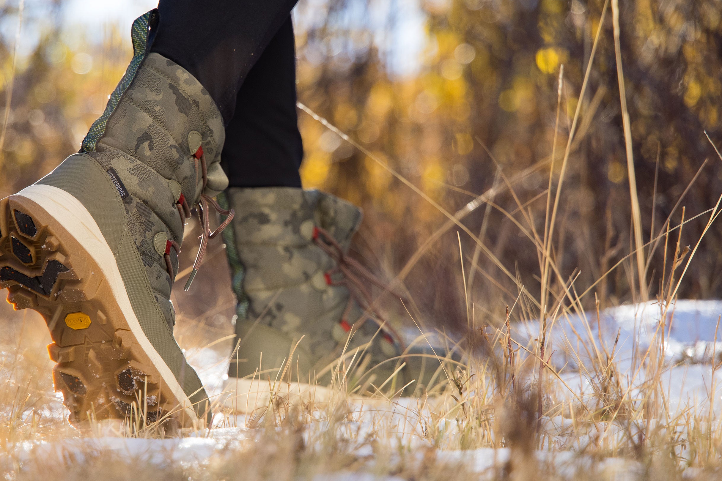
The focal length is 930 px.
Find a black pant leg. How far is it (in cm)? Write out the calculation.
Pixel: (266, 120)
Edges: (256, 186), (288, 17)
Size in pixels = √((288 - 256)² + (186 - 17)²) = 172 px
Real size ≈ 19.5 cm
Depth = focal length × real size / size in pixels = 930 × 19.5 / 172 = 105.4 cm
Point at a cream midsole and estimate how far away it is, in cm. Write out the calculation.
Pixel: (315, 394)
Edges: (210, 394), (454, 406)
Size in pixels = √((454 - 210)² + (406 - 394)²) = 244 px
Real size ≈ 24.7 cm
Depth = focal length × real size / size in pixels = 930 × 24.7 / 244 = 94.1 cm
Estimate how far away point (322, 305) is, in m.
1.07
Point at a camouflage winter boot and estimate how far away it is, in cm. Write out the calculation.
Pixel: (119, 244)
Edges: (90, 416), (152, 15)
Size in pixels = √((152 - 90)² + (416 - 15)²) = 406 px
Real size ≈ 36.1 cm
Depth = focal length × real size / size in pixels = 930 × 36.1 / 406 = 82.7 cm
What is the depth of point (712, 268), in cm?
144.5
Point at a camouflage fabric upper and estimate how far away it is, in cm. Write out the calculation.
Pixel: (162, 159)
Edges: (164, 57), (164, 315)
Size in pixels = 315 - 57 = 258 px
Real size ≈ 23.3 cm
Depth = focal length × real size / size in pixels = 930 × 23.3 / 258 = 84.0 cm
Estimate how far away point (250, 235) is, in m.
1.05
